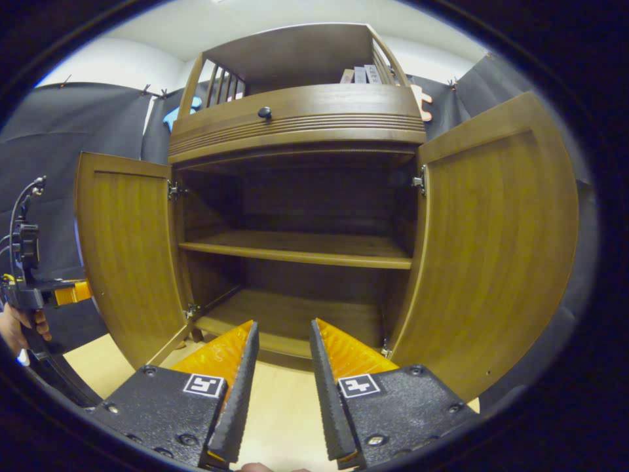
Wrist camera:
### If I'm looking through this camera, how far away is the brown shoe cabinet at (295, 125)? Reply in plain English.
The camera's distance to the brown shoe cabinet at (295, 125) comes out to 31.3 centimeters.

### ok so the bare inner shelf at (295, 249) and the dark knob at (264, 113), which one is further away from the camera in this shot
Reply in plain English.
In terms of distance to the camera, between the bare inner shelf at (295, 249) and the dark knob at (264, 113) the larger belongs to the bare inner shelf.

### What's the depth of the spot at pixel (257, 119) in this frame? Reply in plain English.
The image puts the spot at pixel (257, 119) at a depth of 32.4 centimeters.

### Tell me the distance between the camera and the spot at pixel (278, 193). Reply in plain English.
In this image, the depth of the spot at pixel (278, 193) is roughly 64.4 centimeters.

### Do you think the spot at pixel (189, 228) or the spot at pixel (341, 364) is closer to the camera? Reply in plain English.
Weighing the spot at pixel (189, 228) against the spot at pixel (341, 364) for camera distance, the nearer is the spot at pixel (341, 364).

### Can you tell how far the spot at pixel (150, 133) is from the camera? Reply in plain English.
The camera sees the spot at pixel (150, 133) at a depth of 74.2 centimeters.

